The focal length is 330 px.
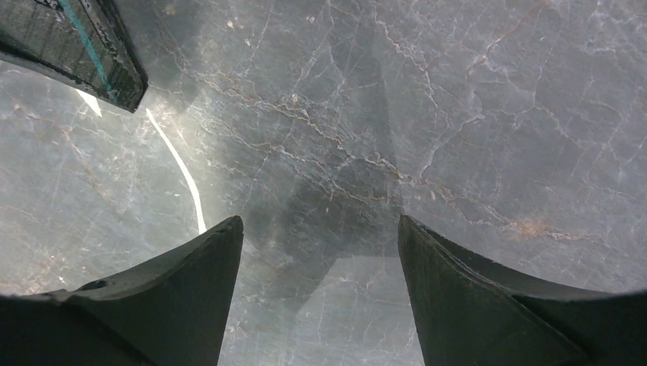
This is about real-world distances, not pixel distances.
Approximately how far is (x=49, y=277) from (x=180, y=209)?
8.0 cm

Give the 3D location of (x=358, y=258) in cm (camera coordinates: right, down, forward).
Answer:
(1.8, 3.7, 16.5)

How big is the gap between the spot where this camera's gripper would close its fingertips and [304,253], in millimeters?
25

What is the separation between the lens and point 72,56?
11.0cm

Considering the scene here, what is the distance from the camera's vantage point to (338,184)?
15.7cm

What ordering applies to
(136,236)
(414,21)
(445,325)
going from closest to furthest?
(445,325) < (414,21) < (136,236)

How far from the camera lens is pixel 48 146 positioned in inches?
6.03

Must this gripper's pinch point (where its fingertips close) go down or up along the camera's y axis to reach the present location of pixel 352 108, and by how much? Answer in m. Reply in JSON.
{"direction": "up", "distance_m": 0.051}

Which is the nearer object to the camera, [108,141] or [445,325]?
[445,325]

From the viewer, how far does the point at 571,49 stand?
14.3 cm

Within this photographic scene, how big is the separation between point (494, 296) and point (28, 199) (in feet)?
0.661

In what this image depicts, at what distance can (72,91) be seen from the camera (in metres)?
0.148

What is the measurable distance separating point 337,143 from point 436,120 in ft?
0.152

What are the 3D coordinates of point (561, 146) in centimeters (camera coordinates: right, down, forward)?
(11.1, -1.8, 15.2)

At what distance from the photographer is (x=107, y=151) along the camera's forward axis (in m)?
0.154

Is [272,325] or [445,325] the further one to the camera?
[272,325]

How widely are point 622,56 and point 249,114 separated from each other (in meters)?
0.166

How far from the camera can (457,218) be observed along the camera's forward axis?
160 millimetres

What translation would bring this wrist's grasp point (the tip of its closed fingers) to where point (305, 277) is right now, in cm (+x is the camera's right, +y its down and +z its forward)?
(-0.7, 3.0, 1.8)

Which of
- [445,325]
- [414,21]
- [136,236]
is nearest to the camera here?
[445,325]

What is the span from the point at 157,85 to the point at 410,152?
0.119 m

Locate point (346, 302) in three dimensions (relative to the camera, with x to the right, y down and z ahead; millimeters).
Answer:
(12, 61, 171)

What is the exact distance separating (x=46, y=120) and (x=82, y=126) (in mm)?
16

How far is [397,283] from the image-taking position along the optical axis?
0.552 ft

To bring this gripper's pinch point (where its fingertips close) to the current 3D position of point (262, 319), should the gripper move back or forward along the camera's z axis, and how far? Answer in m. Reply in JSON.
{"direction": "forward", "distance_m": 0.024}

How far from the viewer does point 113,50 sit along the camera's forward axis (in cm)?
11.3

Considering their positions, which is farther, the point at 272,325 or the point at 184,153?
the point at 272,325
